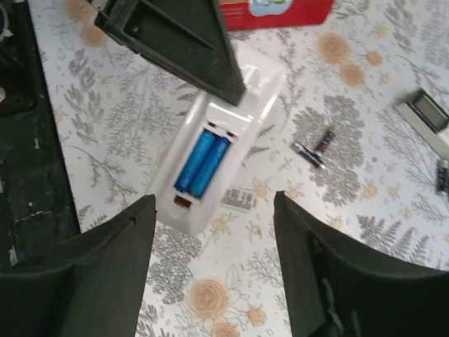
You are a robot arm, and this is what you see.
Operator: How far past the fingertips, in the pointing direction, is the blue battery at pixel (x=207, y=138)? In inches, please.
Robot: 2.5 inches.
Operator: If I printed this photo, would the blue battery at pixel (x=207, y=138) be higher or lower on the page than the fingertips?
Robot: Higher.
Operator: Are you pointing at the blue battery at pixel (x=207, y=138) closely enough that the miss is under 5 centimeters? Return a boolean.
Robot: True
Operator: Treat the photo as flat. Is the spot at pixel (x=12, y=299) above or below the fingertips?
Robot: Below.
